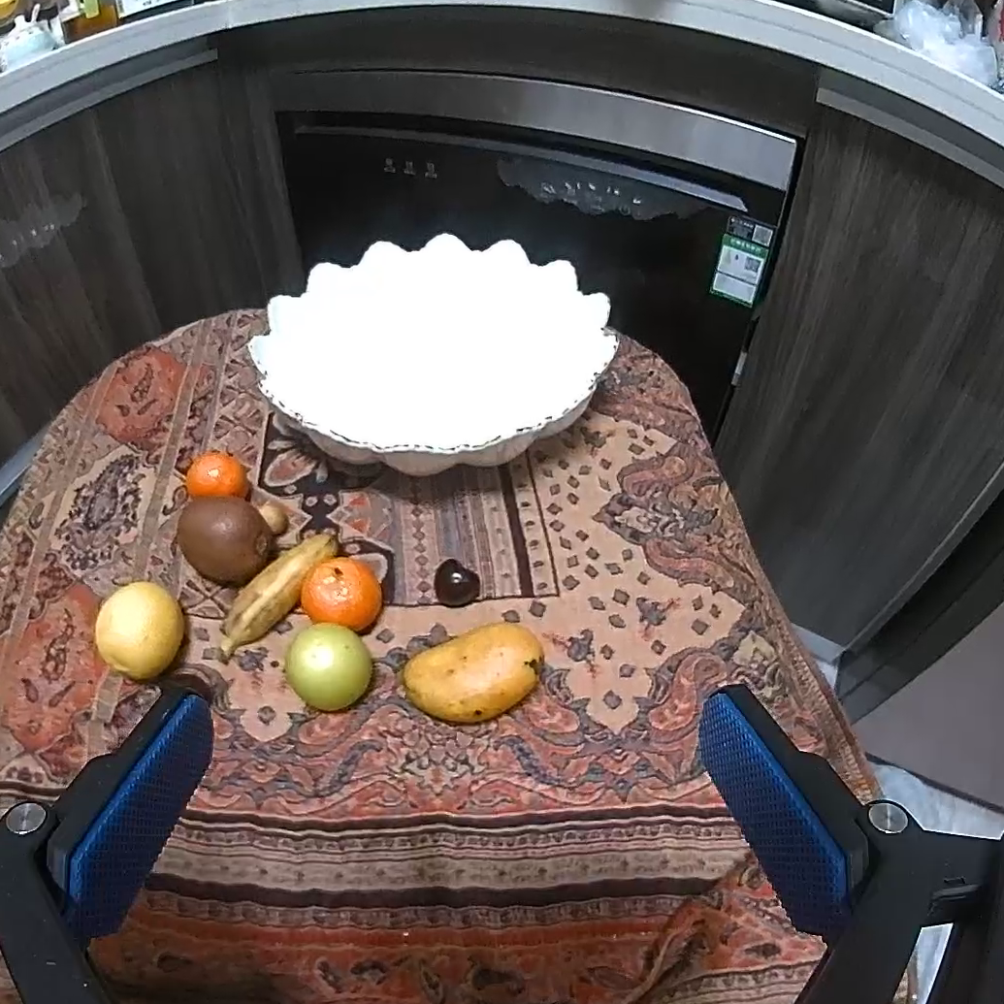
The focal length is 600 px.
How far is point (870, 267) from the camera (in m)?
0.40
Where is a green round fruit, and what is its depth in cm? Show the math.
Position in the image: (325, 663)
Edge pixels: (285, 667), (372, 667)
Size in the image = 372 - 285 = 87 px
Actual size ≈ 4.7 cm
Distance = focal length * actual size / size in the image = 600 * 4.7 / 87 = 32.4 cm
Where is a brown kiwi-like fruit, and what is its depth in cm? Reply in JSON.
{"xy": [222, 536], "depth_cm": 35.5}
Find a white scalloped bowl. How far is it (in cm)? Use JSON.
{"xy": [486, 348], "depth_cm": 51.4}
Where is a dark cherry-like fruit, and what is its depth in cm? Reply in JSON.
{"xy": [454, 581], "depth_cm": 35.9}
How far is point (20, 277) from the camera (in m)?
0.46
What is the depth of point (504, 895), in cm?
25.5
